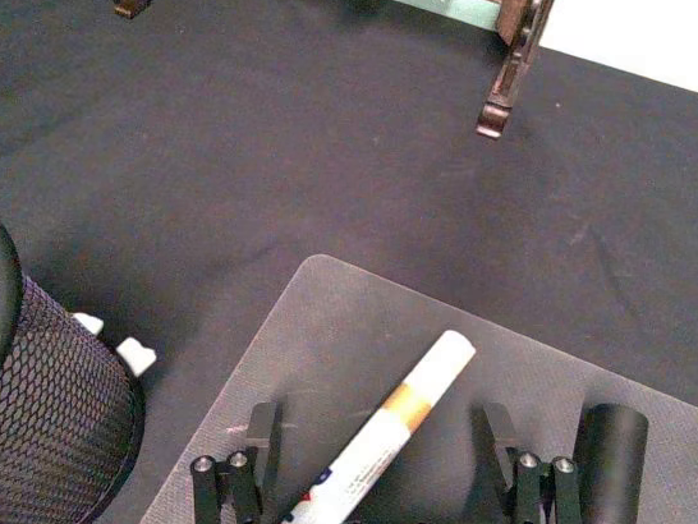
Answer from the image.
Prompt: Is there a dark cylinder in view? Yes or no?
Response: Yes

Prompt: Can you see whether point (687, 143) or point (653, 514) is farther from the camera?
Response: Point (687, 143)

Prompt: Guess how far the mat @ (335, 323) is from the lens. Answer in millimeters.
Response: 213 millimeters

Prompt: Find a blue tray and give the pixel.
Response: No blue tray visible

